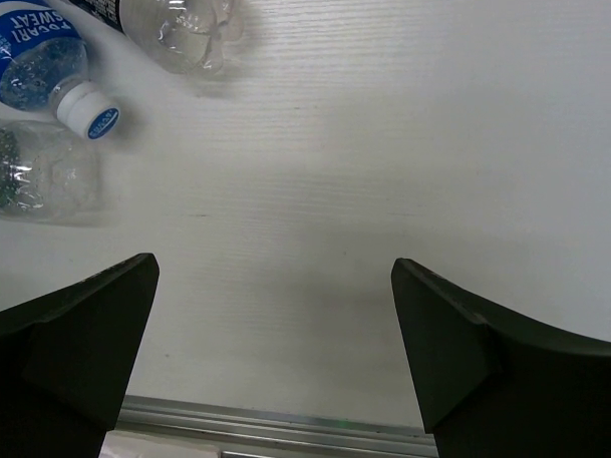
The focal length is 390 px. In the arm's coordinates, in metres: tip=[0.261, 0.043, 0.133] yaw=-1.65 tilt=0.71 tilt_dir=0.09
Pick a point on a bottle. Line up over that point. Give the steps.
Bottle: at (27, 54)
Where the gripper would land: (307, 213)
Gap right in the image ≈ -0.149 m
Gap up in the image ≈ 0.096 m
Image right, in the arm's axes = (cos(yaw), sin(yaw)) = (cos(-1.65), sin(-1.65)) = (-0.079, -0.997)
Image up, in the arm's axes = (-sin(yaw), cos(yaw)) = (0.997, -0.079)
Move = gap right × image right + gap up × image up = -0.149 × (-0.079, -0.997) + 0.096 × (0.997, -0.079) = (0.107, 0.141) m
Target = tip + move = (0.261, 0.043) + (0.107, 0.141) = (0.368, 0.184) m
Distance to move = √(0.107² + 0.141²) = 0.177 m
Lined up before the move (within 0.02 m)? 0.177 ≥ 0.02, so no
